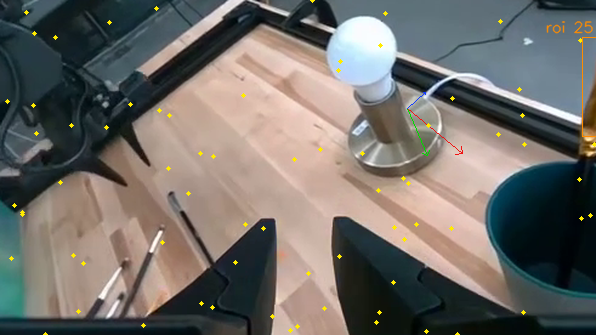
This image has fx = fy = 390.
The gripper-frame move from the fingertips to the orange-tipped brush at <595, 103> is 15.6 cm right, 1.4 cm up and 10.4 cm forward.
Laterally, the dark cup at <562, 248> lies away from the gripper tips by 16.6 cm right.
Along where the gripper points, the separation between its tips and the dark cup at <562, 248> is 10.9 cm.
